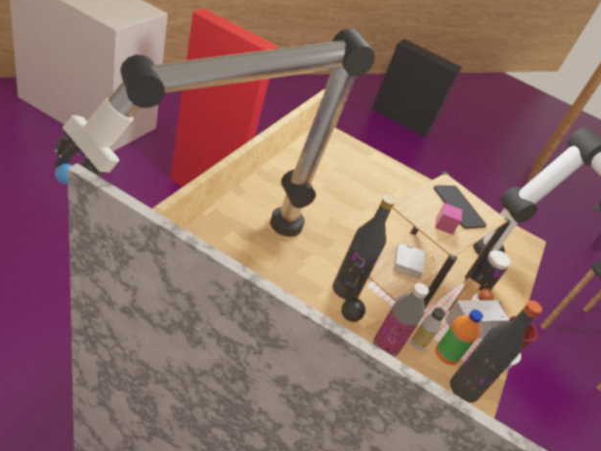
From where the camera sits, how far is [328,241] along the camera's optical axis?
4.988 feet

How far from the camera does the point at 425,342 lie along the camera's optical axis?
1294mm

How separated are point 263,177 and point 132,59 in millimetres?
639

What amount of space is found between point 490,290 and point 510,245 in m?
0.314

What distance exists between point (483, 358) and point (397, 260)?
39.7 centimetres

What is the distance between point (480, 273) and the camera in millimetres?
1511

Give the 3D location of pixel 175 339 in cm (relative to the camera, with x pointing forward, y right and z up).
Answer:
(103.8, -23.2, -21.4)

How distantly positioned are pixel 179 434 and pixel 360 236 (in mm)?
598

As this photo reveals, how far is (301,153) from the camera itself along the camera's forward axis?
1.357 m

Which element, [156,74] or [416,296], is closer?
[156,74]

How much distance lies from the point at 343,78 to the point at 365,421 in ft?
2.337

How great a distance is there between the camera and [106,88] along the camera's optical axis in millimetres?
2707

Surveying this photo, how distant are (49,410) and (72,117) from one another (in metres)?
1.172

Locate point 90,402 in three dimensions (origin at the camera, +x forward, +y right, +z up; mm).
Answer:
(1364, -515, -436)

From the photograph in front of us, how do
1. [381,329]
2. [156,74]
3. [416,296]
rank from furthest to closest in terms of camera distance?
1. [381,329]
2. [416,296]
3. [156,74]

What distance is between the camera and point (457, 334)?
124.7 cm

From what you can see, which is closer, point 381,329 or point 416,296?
point 416,296

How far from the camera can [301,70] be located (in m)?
1.161

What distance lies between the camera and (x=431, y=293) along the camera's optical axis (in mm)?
1307

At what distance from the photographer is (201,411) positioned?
112.8cm

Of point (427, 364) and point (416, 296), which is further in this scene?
point (427, 364)

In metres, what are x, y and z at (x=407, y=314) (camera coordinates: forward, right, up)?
(1.181, 0.230, -0.191)

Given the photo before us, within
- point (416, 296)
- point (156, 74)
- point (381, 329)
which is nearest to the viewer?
point (156, 74)
